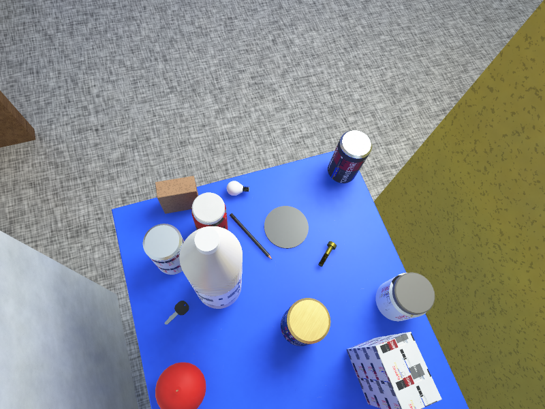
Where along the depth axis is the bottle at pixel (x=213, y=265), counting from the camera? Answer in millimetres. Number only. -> 495
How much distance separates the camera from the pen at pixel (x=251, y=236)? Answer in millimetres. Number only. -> 788
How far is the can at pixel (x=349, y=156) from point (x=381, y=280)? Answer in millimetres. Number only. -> 262
